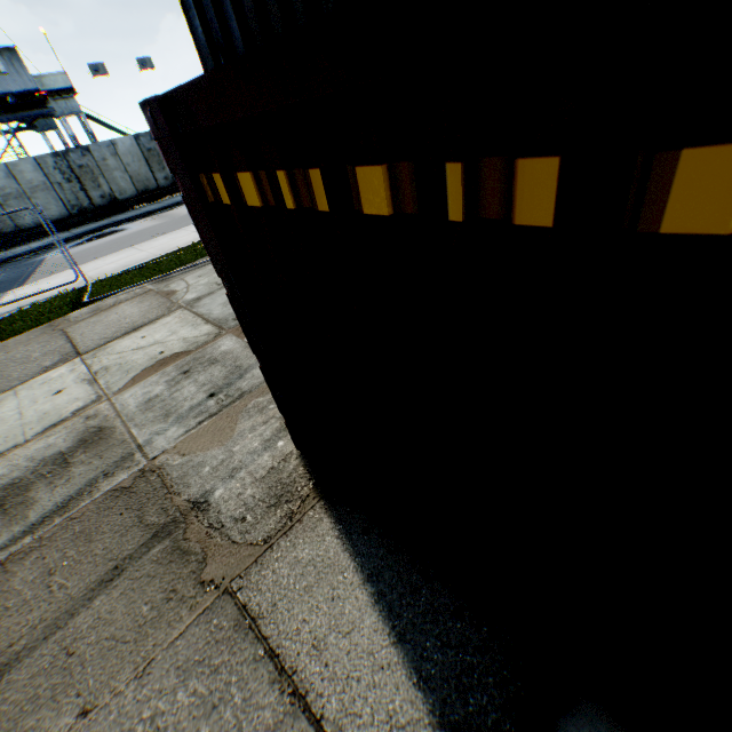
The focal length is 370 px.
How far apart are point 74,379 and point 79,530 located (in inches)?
137

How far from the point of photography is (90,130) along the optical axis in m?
23.0

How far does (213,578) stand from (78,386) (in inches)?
183

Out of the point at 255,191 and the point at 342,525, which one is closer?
the point at 255,191

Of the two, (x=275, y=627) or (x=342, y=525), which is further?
(x=342, y=525)

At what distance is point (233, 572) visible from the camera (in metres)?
2.92

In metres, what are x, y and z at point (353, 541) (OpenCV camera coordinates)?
(-0.10, 1.41, 2.94)

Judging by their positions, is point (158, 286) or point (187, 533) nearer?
point (187, 533)

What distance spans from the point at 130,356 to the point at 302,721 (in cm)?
600

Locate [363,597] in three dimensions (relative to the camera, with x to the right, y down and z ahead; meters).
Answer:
(-0.02, 1.64, 2.60)

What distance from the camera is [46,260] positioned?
15391 mm

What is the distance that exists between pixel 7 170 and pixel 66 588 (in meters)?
23.8

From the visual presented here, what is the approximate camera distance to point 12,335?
831cm

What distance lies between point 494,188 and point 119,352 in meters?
7.26

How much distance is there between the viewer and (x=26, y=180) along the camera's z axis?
18.3 meters

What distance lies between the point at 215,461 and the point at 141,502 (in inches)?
30.4

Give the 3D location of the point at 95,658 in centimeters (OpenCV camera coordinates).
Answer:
(-193, 208, 261)

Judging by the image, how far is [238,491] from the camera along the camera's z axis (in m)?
3.56

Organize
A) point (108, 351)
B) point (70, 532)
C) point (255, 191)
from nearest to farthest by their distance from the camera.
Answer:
1. point (255, 191)
2. point (70, 532)
3. point (108, 351)

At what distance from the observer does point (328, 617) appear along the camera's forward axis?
254 centimetres

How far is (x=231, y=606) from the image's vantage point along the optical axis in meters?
2.71

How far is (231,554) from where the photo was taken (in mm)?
3049

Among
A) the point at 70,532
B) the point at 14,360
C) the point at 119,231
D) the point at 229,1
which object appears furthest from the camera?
the point at 119,231
